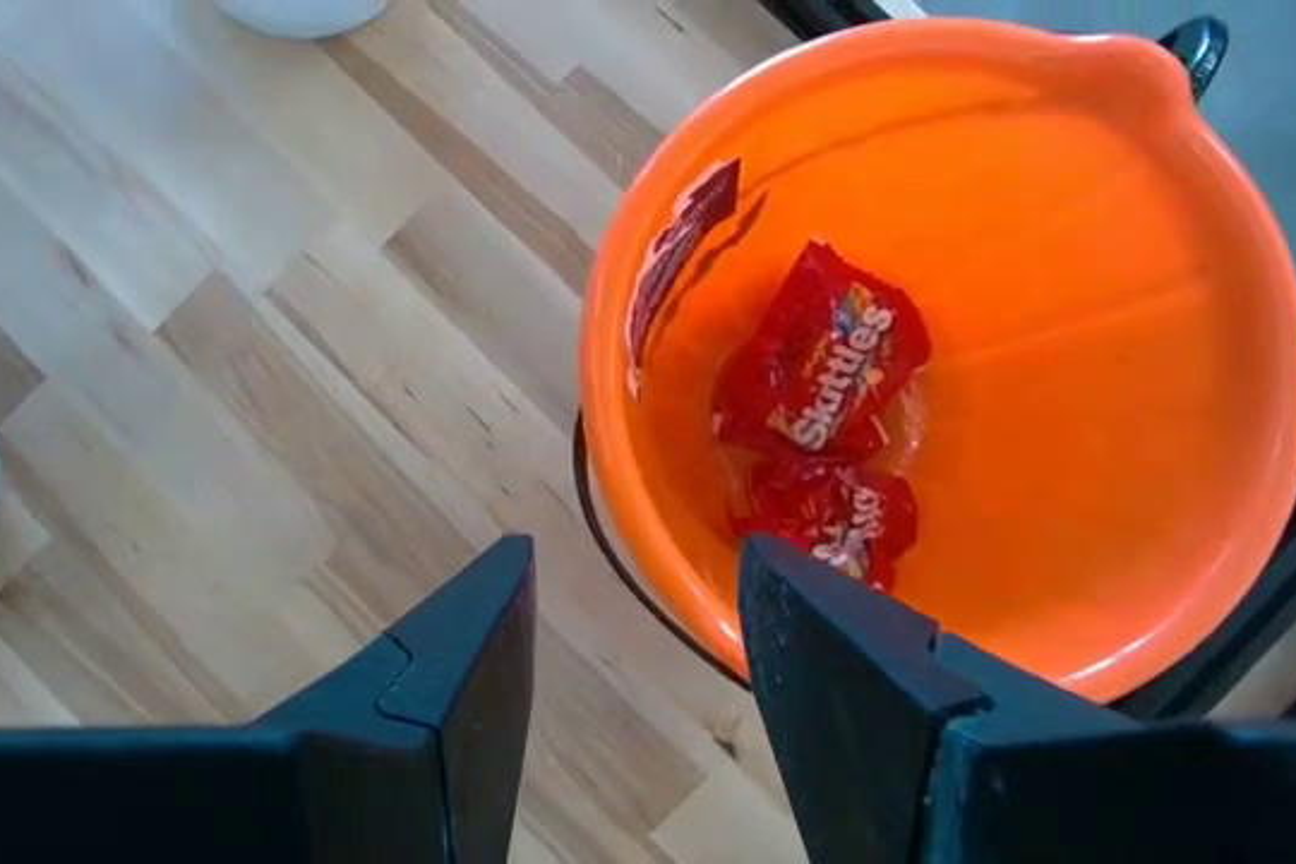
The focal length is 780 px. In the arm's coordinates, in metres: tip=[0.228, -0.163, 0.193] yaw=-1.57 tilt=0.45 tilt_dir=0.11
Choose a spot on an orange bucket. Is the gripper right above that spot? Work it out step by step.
Orange bucket: at (1136, 361)
Going straight down, the gripper lands at: (638, 538)
Gap right in the picture ~ 0.139 m
Gap up in the picture ~ 0.047 m
Picture right, in the arm's axes = (cos(yaw), sin(yaw)) = (cos(-1.57), sin(-1.57)) = (0.001, -1.000)
Picture up, in the arm's axes = (-sin(yaw), cos(yaw)) = (1.000, 0.001)
Move = gap right * picture right + gap up * picture up = 0.139 * (0.001, -1.000) + 0.047 * (1.000, 0.001) = (0.047, -0.139) m
Target = tip + move = (0.228, -0.163) + (0.047, -0.139) = (0.275, -0.302) m
Distance to move = sqrt(0.047**2 + (-0.139)**2) = 0.147 m
Lined up (within 0.02 m)? 0.147 >= 0.02, so no
